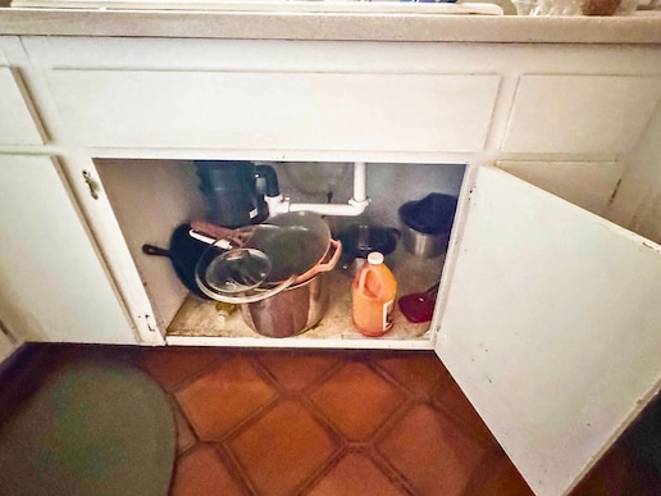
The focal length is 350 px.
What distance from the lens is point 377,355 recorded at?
1006 mm

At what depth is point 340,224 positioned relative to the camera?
1313 millimetres

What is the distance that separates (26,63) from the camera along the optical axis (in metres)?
0.59

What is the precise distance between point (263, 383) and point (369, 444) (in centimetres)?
32

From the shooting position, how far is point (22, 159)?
2.22 feet

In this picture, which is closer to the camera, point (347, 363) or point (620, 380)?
point (620, 380)

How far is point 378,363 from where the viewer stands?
988 mm

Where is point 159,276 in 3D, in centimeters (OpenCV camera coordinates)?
(-45, 7, 95)

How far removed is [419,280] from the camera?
3.68 ft

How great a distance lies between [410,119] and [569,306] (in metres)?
0.40

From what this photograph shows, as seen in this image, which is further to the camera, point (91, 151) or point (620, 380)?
point (91, 151)

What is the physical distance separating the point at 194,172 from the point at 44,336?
585 mm

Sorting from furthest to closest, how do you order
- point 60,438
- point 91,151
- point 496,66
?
point 60,438
point 91,151
point 496,66

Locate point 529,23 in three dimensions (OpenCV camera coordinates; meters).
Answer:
(0.31, -0.35, 0.51)

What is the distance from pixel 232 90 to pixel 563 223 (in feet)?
1.90

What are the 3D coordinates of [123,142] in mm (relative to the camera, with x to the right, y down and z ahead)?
(-386, -198, 660)

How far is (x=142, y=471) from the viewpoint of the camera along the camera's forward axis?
0.78 metres

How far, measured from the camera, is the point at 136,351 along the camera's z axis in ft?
3.39

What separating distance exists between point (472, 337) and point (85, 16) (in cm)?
92

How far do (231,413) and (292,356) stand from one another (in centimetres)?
21

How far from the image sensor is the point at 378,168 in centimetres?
124

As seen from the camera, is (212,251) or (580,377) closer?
(580,377)

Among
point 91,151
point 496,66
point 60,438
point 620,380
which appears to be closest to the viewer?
point 620,380
